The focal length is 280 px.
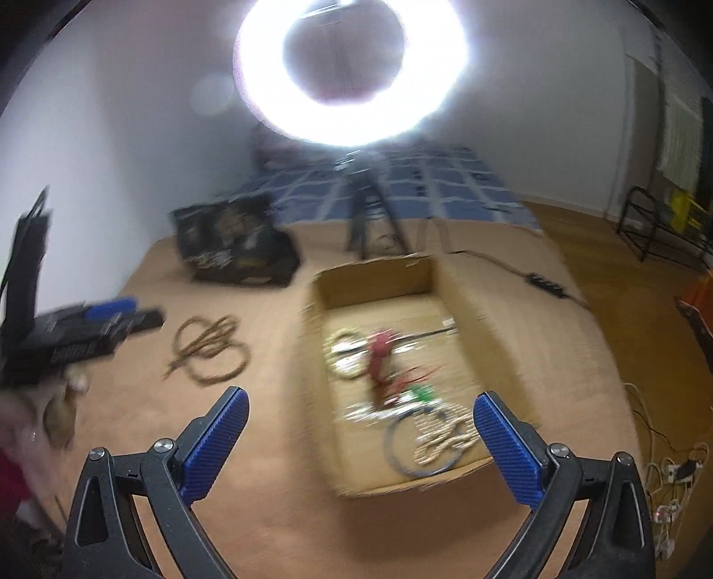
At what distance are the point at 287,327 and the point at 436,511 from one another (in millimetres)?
286

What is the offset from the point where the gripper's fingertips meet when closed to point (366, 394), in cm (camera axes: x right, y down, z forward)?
(0.7, 5.2, 14.7)

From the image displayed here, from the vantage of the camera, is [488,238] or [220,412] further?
[488,238]

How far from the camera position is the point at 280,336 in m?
0.351

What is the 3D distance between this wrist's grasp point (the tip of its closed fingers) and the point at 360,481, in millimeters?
140

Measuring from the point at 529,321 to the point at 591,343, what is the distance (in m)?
0.111

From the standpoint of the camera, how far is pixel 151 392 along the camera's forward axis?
0.291 metres

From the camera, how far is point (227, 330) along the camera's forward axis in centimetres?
36.7

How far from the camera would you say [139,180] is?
1.640 ft

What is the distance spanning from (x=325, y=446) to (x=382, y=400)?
0.309 feet

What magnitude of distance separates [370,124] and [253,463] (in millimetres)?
395

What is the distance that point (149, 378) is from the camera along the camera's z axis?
1.014 feet

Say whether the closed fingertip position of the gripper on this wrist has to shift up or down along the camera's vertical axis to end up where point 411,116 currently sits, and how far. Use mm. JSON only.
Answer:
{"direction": "up", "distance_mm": 256}

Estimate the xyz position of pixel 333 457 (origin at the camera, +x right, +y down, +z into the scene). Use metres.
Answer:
(-0.020, 0.119, 0.196)

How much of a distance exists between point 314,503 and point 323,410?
92mm

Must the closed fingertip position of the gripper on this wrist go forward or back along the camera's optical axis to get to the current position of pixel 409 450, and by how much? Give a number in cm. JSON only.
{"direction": "forward", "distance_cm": 9.6}

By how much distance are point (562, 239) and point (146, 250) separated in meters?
1.747

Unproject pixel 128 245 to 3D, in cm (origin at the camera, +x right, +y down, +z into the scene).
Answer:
(-59.9, -16.5, 51.0)

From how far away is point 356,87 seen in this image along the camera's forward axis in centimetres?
25.1

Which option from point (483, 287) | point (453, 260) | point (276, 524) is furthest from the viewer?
point (453, 260)

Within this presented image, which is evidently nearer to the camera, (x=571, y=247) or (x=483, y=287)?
(x=483, y=287)

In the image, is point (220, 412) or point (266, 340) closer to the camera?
point (220, 412)

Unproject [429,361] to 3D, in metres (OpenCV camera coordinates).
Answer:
(0.080, 0.059, 0.298)

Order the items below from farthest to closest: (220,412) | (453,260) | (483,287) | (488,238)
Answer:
(488,238) > (453,260) > (483,287) > (220,412)

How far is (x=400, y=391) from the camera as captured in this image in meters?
0.274

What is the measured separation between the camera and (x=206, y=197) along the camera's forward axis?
0.799 m

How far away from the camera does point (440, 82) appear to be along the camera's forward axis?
20.8 cm
